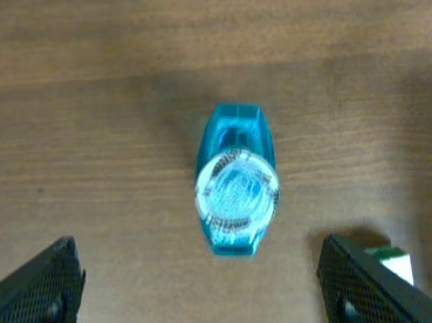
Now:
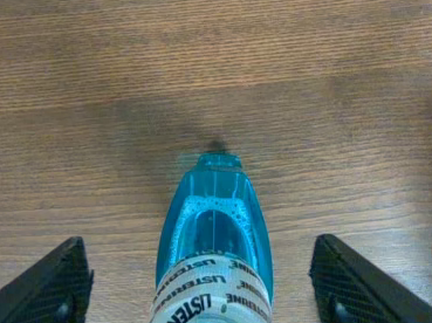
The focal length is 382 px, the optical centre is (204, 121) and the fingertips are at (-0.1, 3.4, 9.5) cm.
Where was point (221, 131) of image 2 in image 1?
[236, 99]
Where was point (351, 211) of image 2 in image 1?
[339, 167]
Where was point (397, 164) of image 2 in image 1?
[377, 130]
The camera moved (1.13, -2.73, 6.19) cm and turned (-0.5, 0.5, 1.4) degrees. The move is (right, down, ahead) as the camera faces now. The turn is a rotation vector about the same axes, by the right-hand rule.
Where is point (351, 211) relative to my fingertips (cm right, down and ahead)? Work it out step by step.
Same point in image 1: (339, 167)
Lens distortion: small
With the camera's turn undone = (339, 167) rotated by (0.5, -0.5, -1.4) degrees = (336, 160)
Disparity in y = 160 - 211 = -51 px
Pixels from centre = 160 - 121 = 39 px
Depth = (focal length * move down - pixels from centre * move ahead) / disparity = (382 * (-2.73) - 39 * 6.19) / (-51) = (-1042.86 - 241.41) / (-51) = -1284.27 / (-51) = 25.2 cm
Right of the camera = (x - centre x) * depth / focal length = (351 - 204) * 25.2 / 382 = 9.7 cm
Down from the camera = (y - centre y) * depth / focal length = (211 - 121) * 25.2 / 382 = 5.9 cm
From the fingertips = (right, down, depth) - fingertips = (9.7, 5.9, 25.2) - (-0.1, 3.4, 9.5) = (9.8, 2.5, 15.7) cm
Between the fingers? no
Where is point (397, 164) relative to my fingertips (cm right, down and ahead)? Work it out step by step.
Same point in image 1: (377, 130)
Lens distortion: small
With the camera's turn undone = (377, 130) rotated by (0.5, -0.5, -1.4) degrees = (373, 122)
Disparity in y = 122 - 164 = -42 px
Pixels from centre = 122 - 121 = 1 px
Depth = (focal length * move down - pixels from centre * move ahead) / disparity = (382 * (-2.73) - 1 * 6.19) / (-42) = (-1042.86 - 6.19) / (-42) = -1049.05 / (-42) = 25.0 cm
Right of the camera = (x - centre x) * depth / focal length = (397 - 204) * 25.0 / 382 = 12.6 cm
Down from the camera = (y - centre y) * depth / focal length = (164 - 121) * 25.0 / 382 = 2.8 cm
From the fingertips = (right, down, depth) - fingertips = (12.6, 2.8, 25.0) - (-0.1, 3.4, 9.5) = (12.7, -0.6, 15.5) cm
Between the fingers? no
